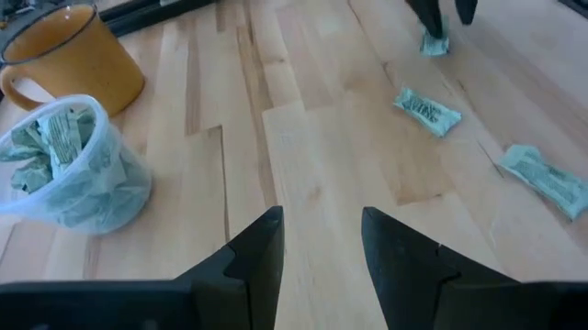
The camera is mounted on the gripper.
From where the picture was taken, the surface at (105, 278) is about 243 millimeters away.
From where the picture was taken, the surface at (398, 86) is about 283 millimeters away.
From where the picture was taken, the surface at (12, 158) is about 218 millimeters away.
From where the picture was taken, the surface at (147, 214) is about 269 millimeters away.
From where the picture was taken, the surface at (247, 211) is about 246 millimeters away.
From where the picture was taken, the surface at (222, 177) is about 272 millimeters away.
